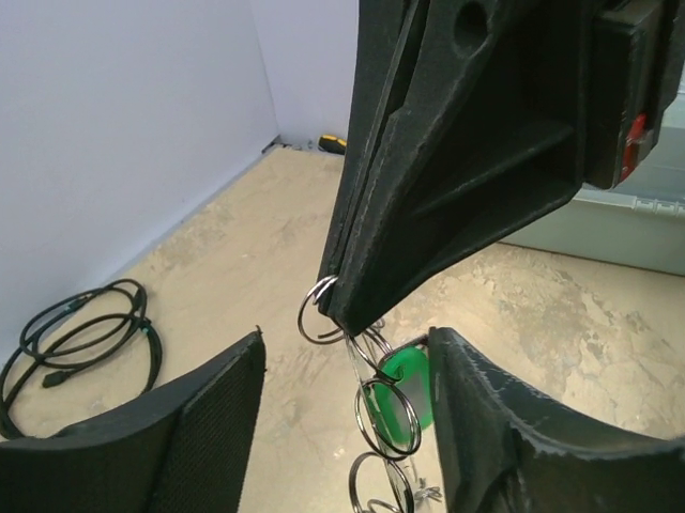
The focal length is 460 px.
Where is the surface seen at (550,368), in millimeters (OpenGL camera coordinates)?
(216, -116, -459)

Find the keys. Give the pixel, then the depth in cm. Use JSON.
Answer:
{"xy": [385, 414], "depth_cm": 13.5}

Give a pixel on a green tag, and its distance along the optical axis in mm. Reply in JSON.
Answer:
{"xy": [411, 370], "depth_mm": 140}

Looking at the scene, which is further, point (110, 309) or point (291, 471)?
point (110, 309)

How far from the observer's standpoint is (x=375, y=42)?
0.11m

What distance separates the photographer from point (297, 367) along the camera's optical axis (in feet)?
1.67

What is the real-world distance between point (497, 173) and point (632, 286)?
51.3 cm

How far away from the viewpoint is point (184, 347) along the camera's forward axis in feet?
1.81

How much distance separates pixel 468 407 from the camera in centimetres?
9.2

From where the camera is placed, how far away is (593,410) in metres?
0.42

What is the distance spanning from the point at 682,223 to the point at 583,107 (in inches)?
18.56

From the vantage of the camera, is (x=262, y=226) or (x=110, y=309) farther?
(x=262, y=226)

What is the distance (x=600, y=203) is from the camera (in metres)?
0.48

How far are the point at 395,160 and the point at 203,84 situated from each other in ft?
2.46

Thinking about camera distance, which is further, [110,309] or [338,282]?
[110,309]

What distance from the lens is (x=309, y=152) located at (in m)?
0.88

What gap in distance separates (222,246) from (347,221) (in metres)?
0.60

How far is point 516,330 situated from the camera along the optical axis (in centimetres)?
50.1

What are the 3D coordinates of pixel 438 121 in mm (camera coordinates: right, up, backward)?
(20, 28, -95)
